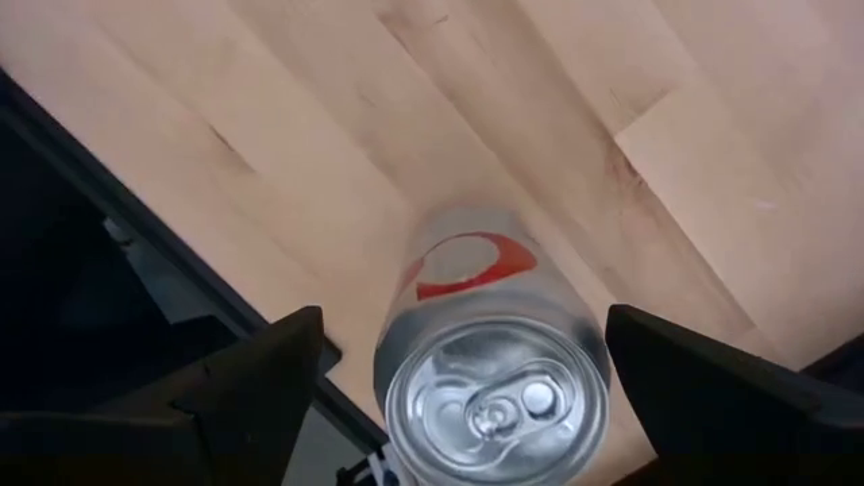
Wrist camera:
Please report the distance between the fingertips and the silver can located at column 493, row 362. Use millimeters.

16 mm

